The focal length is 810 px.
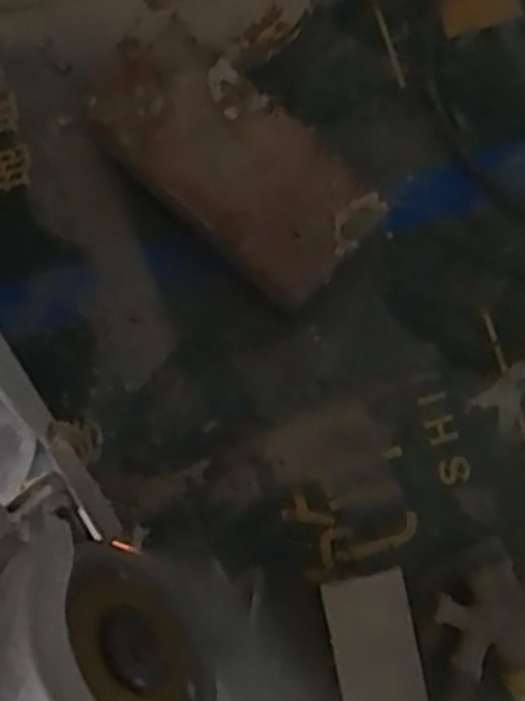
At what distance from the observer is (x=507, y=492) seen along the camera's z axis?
0.603 meters

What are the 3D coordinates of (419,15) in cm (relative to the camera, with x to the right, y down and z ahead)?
(13.0, -27.7, 66.8)

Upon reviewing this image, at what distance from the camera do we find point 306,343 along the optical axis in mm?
623

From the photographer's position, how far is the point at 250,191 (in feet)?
1.970

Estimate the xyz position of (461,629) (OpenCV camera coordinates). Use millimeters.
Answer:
(137, 192, 562)

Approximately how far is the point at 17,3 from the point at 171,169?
22.9 cm

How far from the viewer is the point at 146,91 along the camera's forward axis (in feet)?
2.030

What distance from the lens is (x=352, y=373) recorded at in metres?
0.622

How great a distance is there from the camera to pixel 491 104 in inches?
25.69

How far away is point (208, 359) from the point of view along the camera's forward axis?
2.026 ft

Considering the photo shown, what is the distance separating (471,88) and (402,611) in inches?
16.11

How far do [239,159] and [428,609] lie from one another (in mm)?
350

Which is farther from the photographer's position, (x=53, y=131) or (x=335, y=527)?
(x=53, y=131)

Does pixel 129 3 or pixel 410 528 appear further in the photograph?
pixel 129 3

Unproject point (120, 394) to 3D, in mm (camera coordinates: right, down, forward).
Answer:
(-108, 33, 616)

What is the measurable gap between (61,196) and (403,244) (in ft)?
0.908

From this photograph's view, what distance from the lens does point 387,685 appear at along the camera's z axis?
56.9cm

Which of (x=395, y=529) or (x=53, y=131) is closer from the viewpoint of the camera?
(x=395, y=529)

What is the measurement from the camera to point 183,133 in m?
0.599

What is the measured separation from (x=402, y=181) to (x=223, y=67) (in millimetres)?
164

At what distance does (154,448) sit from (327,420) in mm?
132
